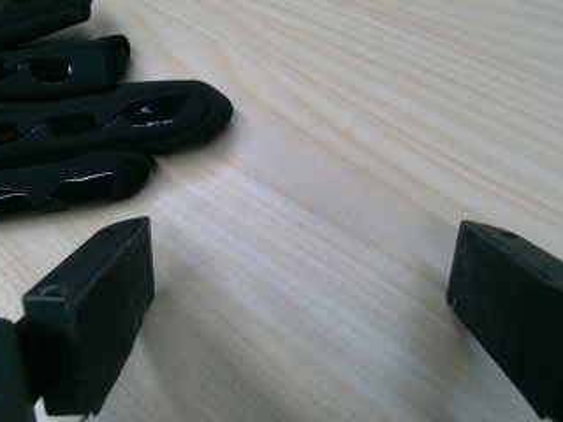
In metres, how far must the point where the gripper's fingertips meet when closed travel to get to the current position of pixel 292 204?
0.009

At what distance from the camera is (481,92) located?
0.143 meters

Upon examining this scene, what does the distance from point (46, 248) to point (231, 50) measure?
0.323 ft

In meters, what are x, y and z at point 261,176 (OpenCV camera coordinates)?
(-0.007, -0.011, 0.121)

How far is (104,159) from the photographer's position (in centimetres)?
11.3

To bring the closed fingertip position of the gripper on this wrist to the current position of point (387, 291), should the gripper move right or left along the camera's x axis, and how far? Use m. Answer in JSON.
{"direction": "right", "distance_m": 0.025}

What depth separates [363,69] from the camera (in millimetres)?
146

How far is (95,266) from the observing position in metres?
0.064

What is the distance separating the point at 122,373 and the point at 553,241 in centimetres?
12.4

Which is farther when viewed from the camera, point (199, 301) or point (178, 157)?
point (178, 157)

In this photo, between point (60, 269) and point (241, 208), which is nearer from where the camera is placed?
point (60, 269)

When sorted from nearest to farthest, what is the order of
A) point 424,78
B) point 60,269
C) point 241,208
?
1. point 60,269
2. point 241,208
3. point 424,78

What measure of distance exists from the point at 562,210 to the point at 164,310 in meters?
0.121

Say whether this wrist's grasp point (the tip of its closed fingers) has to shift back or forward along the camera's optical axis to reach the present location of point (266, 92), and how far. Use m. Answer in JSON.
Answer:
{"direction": "forward", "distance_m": 0.026}

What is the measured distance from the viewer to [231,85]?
0.140 meters

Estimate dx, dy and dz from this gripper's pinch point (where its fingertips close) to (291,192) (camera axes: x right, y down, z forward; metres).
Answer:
(-0.001, -0.012, 0.006)

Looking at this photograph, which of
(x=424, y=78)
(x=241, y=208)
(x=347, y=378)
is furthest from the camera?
(x=424, y=78)

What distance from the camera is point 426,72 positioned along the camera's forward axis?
14.7 cm

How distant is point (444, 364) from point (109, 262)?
82mm

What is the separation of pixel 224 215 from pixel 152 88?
49mm

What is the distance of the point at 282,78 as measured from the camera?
143 millimetres

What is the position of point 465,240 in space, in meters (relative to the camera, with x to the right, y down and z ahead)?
(0.039, 0.006, 0.084)

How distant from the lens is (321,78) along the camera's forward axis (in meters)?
0.144

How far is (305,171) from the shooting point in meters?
0.123

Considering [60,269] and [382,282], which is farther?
[382,282]

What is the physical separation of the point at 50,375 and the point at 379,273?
0.081 metres

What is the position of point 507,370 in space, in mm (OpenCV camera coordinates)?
(43, 30, 74)
